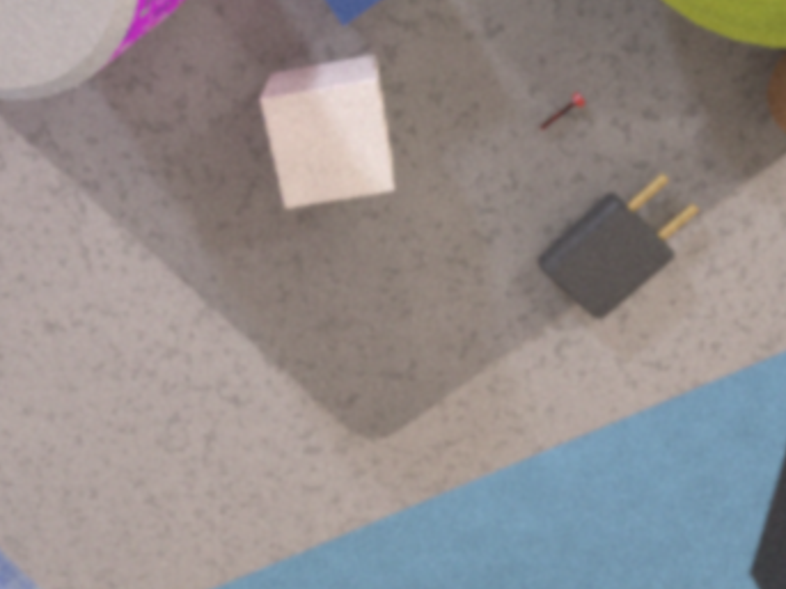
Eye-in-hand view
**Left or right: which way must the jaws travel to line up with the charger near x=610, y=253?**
right

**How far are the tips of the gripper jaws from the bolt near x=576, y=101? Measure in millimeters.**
256 millimeters

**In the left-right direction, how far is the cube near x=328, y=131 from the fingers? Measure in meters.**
0.010 meters to the left

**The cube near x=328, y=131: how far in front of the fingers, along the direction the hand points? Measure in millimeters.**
207 millimeters

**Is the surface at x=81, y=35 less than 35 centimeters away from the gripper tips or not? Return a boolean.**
true

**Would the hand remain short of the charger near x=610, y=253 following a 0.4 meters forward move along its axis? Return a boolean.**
false

